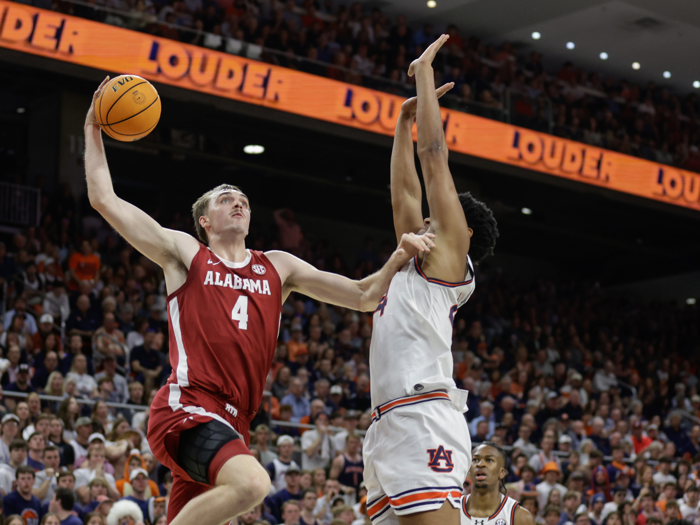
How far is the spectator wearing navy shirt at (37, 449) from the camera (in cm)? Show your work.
Endpoints: (36, 432), (36, 470)
Physical size ≈ 39.5 cm
Size in the image = 470 − 432 = 38 px
Focal length ≈ 970 px
Distance = focal length × physical size / size in the image = 970 × 39.5 / 38 = 1008.3 cm
